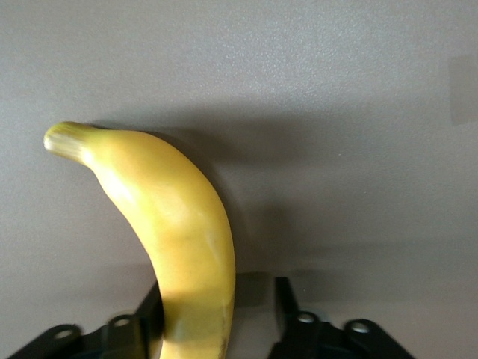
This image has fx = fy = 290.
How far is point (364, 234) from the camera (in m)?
0.147
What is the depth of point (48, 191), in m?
0.154
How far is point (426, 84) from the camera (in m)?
0.127
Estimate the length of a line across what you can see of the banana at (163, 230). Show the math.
Real span ≈ 11.5 cm
Edges: (108, 129), (226, 346)
Apparent span = √((226 - 108)² + (346 - 129)²) = 247 px
